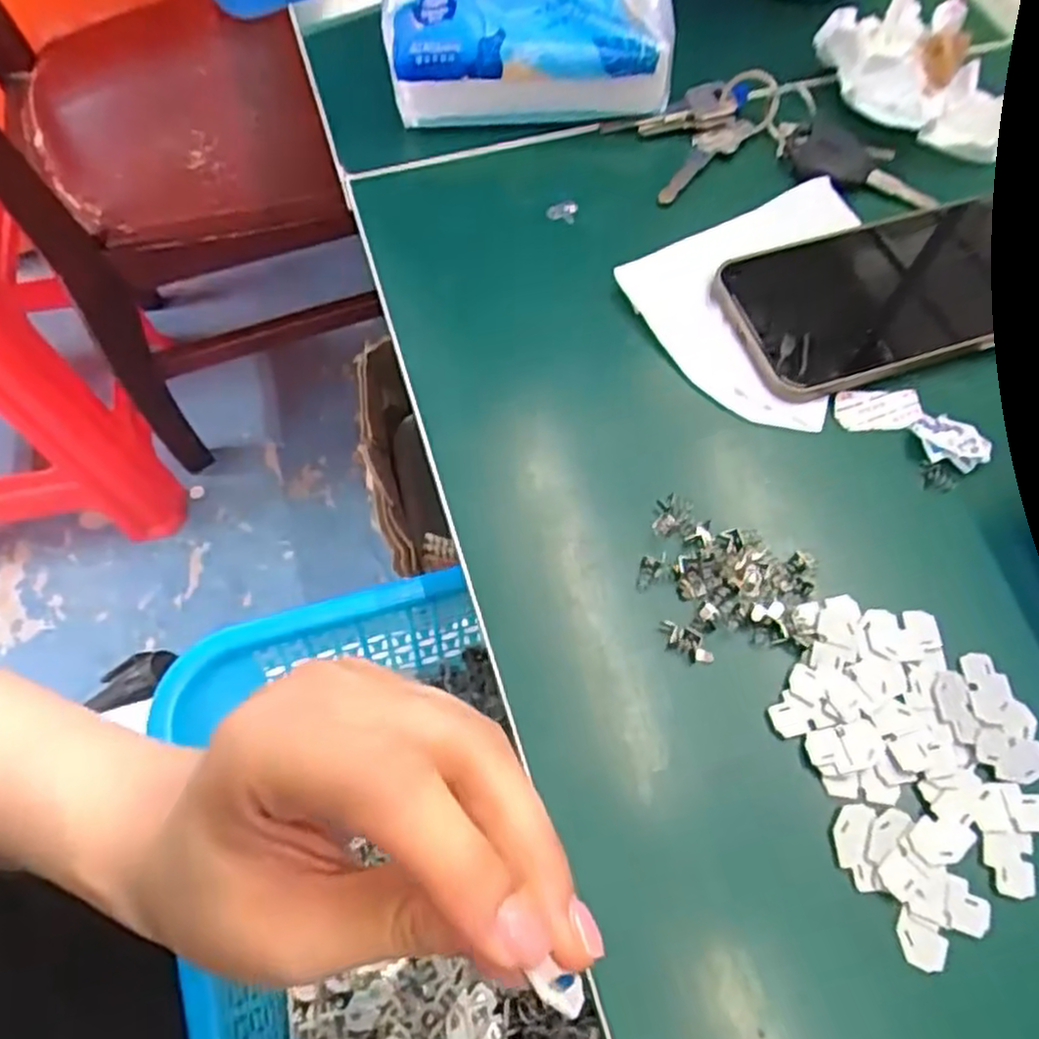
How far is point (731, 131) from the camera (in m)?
0.389
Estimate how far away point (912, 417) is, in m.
0.324
